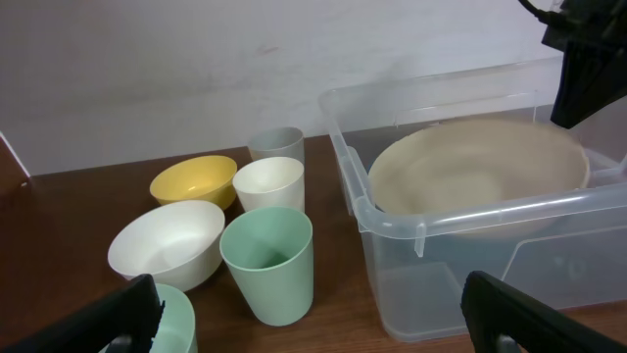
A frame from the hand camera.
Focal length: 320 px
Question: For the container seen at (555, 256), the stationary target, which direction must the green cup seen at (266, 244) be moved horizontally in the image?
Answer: Right.

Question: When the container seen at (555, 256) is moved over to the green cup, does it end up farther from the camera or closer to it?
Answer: Farther.

